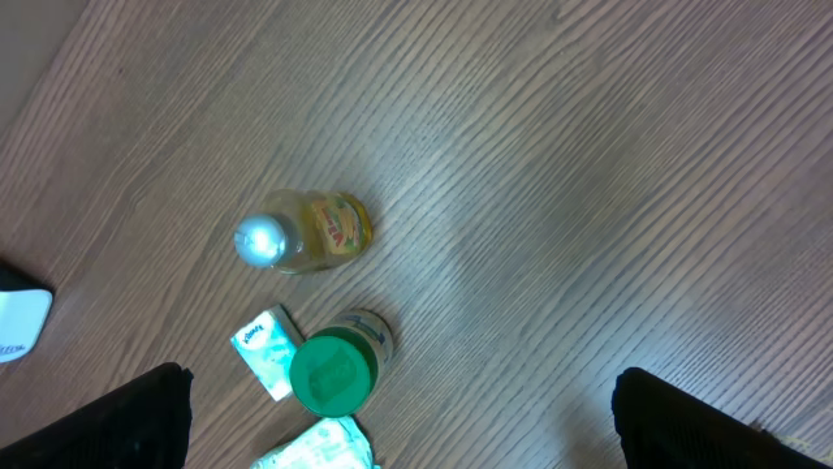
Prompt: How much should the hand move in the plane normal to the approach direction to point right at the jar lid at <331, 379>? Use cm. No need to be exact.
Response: left: 6 centimeters, down: 17 centimeters

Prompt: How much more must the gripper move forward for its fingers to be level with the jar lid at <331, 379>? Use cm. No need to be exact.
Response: 18 centimeters

